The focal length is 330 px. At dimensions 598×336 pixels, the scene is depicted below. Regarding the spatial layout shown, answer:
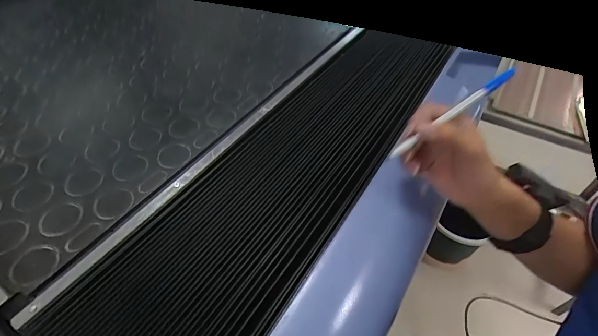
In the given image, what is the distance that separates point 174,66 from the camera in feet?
1.767

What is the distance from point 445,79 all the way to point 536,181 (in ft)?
0.811

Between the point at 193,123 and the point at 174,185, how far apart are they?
11.3 centimetres

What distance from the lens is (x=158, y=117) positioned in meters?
0.470

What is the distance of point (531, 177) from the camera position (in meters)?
0.391

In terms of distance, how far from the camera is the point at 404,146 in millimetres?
323

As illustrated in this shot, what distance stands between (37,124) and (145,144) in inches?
6.47

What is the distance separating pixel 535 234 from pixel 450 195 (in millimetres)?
100

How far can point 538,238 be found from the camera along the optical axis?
37.3cm

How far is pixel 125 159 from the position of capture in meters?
0.411

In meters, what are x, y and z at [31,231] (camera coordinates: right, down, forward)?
(-0.277, 0.066, 0.343)

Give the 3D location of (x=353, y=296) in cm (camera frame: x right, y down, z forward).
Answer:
(5.8, 13.8, 35.4)

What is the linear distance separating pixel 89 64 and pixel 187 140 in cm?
27.5

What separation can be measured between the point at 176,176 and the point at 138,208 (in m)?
0.056

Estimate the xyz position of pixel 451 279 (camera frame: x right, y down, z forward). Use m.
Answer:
(0.580, 0.423, 1.255)

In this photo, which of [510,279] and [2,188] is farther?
[510,279]

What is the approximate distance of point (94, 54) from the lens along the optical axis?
22.59 inches

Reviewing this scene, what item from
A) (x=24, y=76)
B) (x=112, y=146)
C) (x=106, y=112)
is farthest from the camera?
(x=24, y=76)

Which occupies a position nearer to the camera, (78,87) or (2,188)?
(2,188)

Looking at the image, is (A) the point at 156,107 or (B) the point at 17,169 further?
(A) the point at 156,107

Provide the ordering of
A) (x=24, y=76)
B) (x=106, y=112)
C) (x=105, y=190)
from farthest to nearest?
(x=24, y=76), (x=106, y=112), (x=105, y=190)

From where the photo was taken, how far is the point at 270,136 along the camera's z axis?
552 millimetres

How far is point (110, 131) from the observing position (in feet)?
1.457
